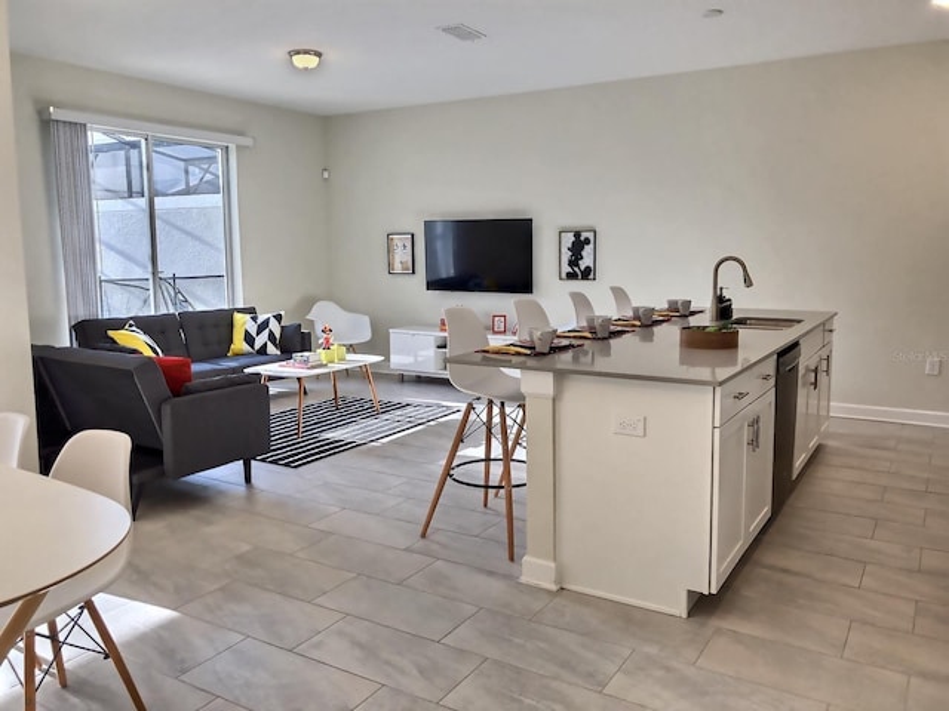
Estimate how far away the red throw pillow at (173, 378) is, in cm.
428.5
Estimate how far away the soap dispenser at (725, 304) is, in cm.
416.8
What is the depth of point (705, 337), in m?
3.518
